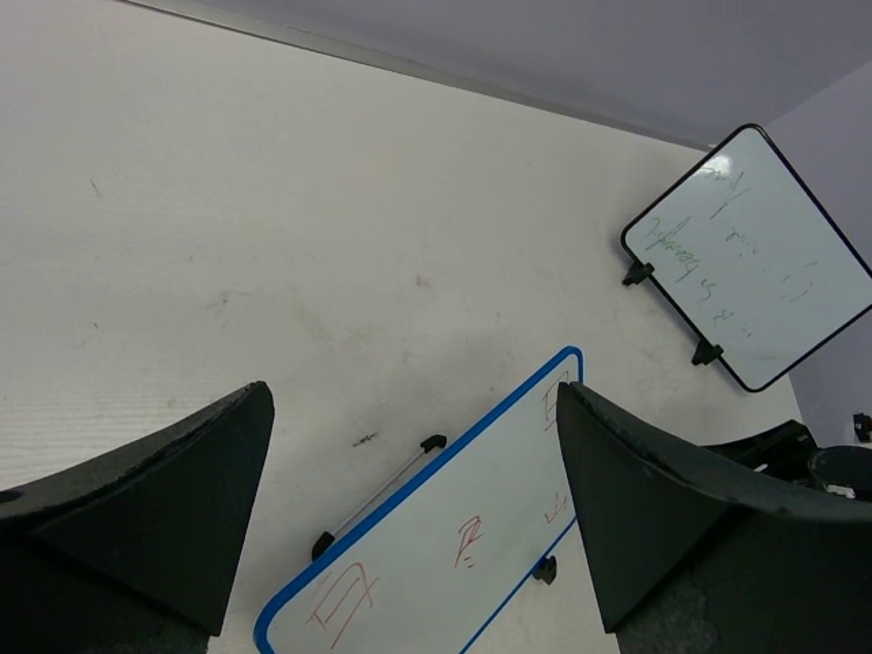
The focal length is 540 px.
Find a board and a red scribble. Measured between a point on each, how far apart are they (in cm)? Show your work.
Board: pixel (745, 252), depth ≈ 67.5 cm
Red scribble: pixel (356, 568), depth ≈ 30.1 cm
Gap across the image ≈ 49.9 cm
Depth gap = 67.5 − 30.1 = 37.4 cm
Distance = √(gap across the image² + depth gap²) = √(49.9² + 37.4²) = 62.4 cm
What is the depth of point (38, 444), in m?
0.36
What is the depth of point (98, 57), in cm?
45.6
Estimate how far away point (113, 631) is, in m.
0.08
